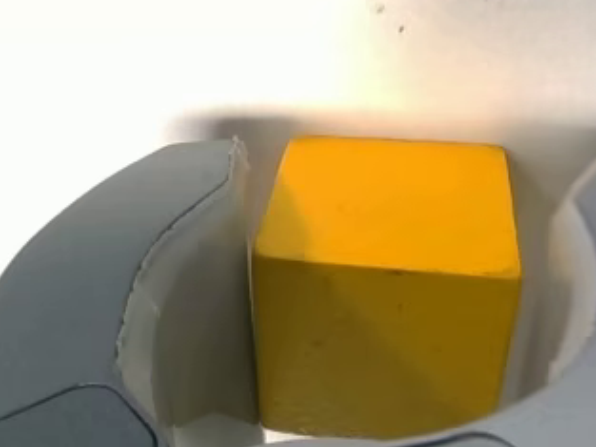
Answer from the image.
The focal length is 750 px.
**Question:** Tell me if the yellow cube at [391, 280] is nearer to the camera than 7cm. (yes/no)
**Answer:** no

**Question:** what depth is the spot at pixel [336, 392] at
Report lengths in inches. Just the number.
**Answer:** 4.8

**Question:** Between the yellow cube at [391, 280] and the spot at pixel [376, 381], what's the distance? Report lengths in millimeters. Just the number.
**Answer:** 19

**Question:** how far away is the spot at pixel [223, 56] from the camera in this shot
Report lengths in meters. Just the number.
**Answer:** 0.139

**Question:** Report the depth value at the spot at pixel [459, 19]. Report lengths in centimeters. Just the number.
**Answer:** 13.0

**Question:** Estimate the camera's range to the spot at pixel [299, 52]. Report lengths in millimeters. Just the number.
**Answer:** 137

